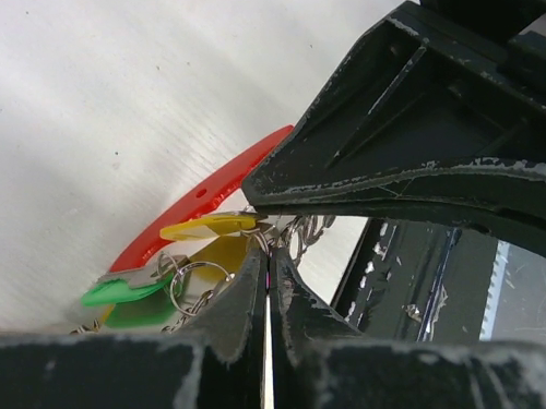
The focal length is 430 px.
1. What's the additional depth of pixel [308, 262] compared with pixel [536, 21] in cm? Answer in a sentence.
The gap is 16.8 centimetres.
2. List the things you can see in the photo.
Black gripper parts, keys with colored covers, metal rings, a red strip, a white surface
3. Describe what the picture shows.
Black gripper parts are close to a bunch of keys with yellow and green covers, next to a curved red object on a white surface.
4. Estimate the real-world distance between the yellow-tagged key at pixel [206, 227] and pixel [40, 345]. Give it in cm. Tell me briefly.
approx 13.4 centimetres
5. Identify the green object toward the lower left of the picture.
It is a green plastic key cover or tag attached to the bunch of keys.
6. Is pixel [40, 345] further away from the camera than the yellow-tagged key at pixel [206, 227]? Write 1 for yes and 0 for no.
0
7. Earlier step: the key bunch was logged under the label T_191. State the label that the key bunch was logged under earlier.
T_191
